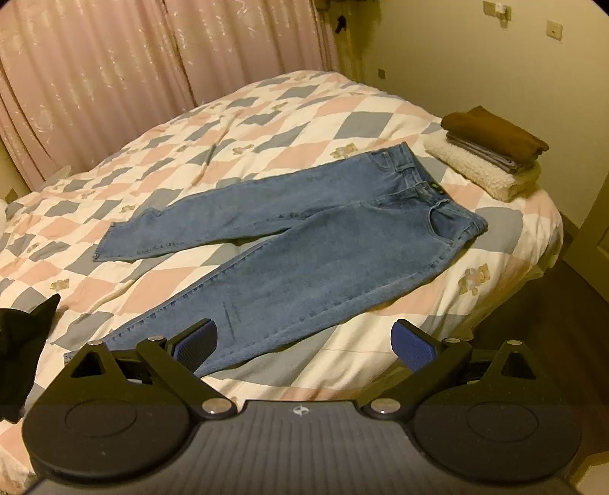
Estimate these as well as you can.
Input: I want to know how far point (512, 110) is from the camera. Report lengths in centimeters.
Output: 111.3
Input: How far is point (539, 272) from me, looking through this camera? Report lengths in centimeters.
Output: 51.7
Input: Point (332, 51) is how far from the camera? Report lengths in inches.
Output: 71.2
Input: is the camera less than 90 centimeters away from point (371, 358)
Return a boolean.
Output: true
